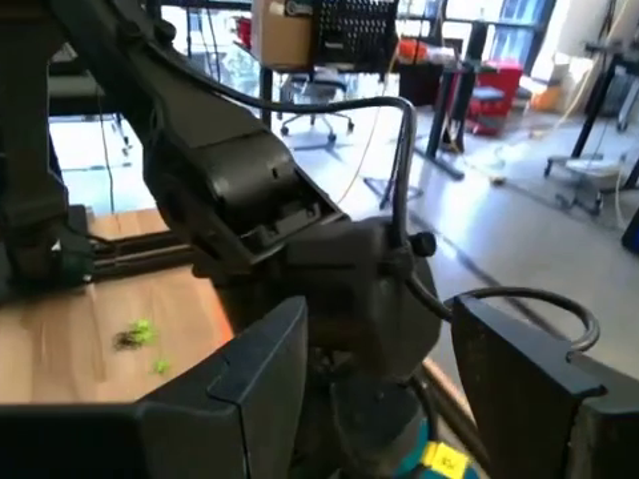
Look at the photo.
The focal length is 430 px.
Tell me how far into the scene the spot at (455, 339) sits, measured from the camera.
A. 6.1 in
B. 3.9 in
B. 3.9 in
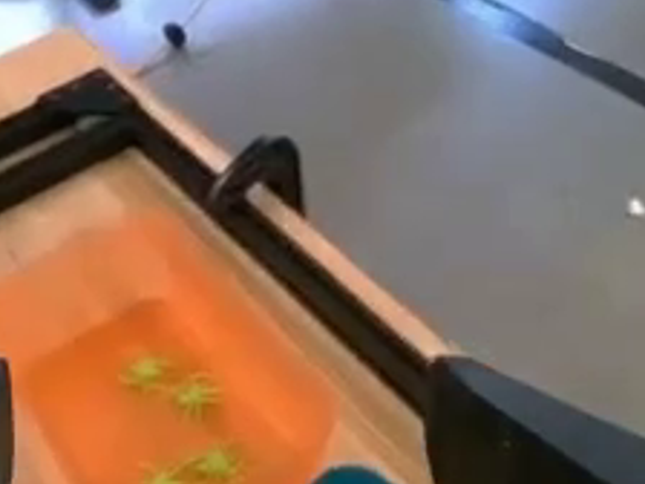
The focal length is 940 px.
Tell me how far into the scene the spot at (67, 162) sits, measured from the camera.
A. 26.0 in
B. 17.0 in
A. 26.0 in
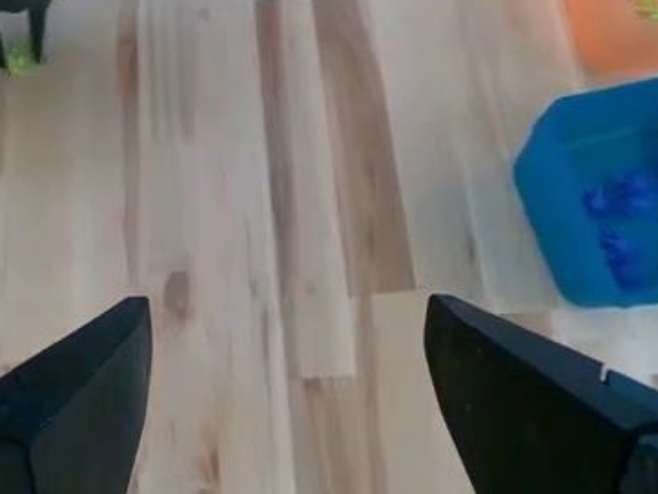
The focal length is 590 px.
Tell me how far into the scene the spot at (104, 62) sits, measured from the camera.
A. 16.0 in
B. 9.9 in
A. 16.0 in
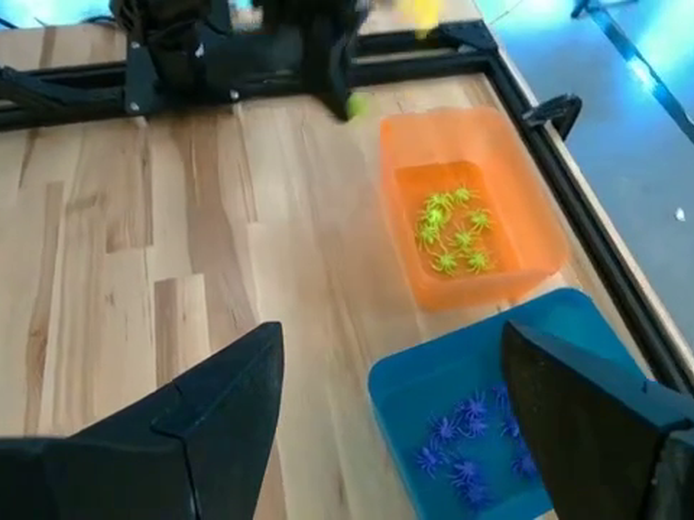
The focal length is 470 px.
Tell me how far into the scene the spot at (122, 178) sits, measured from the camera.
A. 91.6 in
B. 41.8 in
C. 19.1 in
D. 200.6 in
C. 19.1 in
